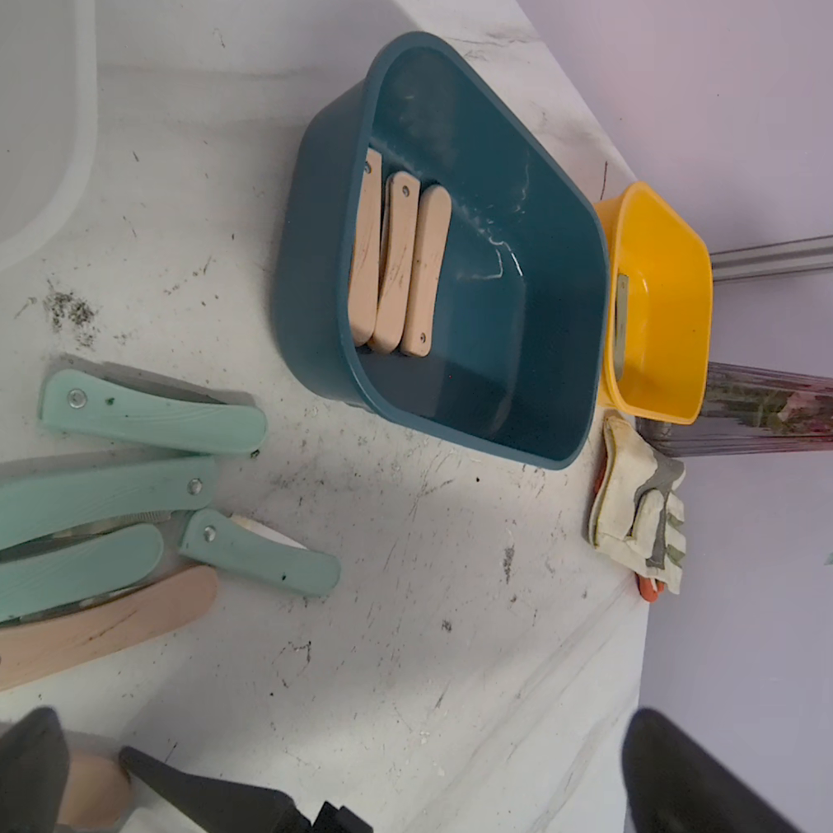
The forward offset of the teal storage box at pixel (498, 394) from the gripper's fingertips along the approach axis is 31.4 centimeters.
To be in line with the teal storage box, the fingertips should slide 10.9 centimeters right.
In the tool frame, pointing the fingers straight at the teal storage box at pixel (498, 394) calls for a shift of 10.9 centimeters right and 7.7 centimeters down.
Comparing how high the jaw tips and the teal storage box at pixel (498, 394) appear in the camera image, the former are lower.
